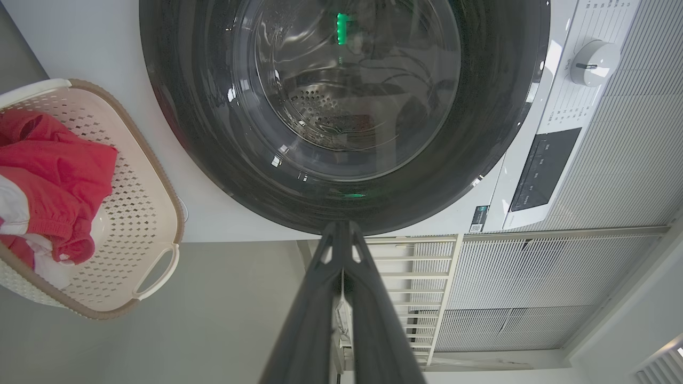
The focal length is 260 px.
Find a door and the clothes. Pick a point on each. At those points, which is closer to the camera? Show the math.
Door: pixel (341, 107), depth ≈ 40.2 cm
Clothes: pixel (59, 176), depth ≈ 29.3 cm
Depths: 29.3 < 40.2
Closer: clothes
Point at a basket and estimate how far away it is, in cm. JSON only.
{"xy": [155, 235], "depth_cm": 45.0}
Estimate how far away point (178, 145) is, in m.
0.419
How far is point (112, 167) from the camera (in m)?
0.374
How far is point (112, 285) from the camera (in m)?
0.372
